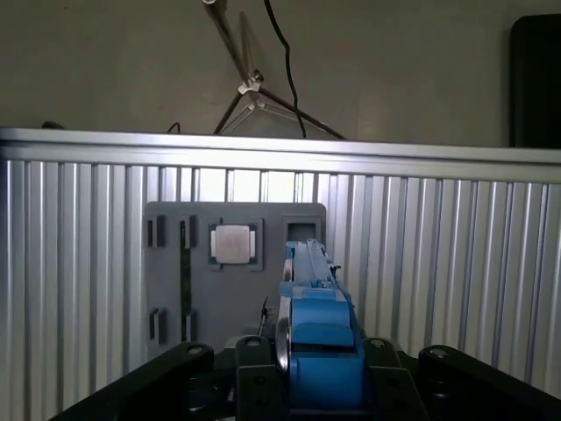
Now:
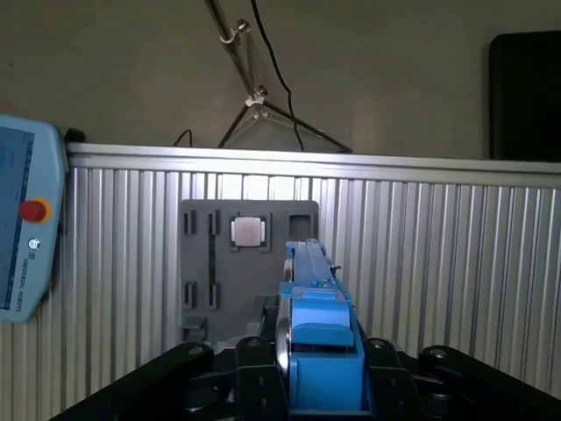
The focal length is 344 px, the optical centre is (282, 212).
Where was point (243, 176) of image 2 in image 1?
[227, 171]
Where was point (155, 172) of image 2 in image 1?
[113, 166]
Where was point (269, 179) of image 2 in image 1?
[261, 175]
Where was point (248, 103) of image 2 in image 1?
[241, 90]
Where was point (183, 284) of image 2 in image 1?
[148, 312]
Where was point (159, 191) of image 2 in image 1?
[119, 191]
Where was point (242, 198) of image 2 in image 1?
[226, 200]
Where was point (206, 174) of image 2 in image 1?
[179, 168]
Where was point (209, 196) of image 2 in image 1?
[183, 198]
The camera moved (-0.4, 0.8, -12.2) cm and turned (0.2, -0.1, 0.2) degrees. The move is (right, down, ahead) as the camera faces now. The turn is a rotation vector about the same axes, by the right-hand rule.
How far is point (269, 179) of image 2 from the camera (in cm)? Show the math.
Same point in image 1: (261, 175)
Lens distortion: small
Without the rotation = (261, 175) rotated by (-0.2, 0.1, -0.2) degrees = (261, 176)
Parallax in x = 261 - 269 = -8 px, too small to triangulate
Depth ≈ 51.7 cm
